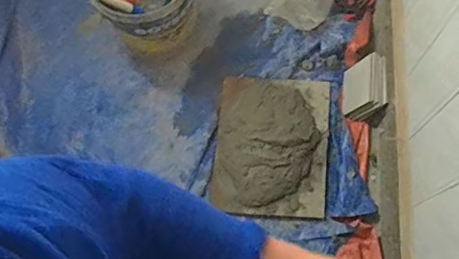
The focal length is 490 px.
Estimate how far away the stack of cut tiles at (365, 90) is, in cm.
146.9
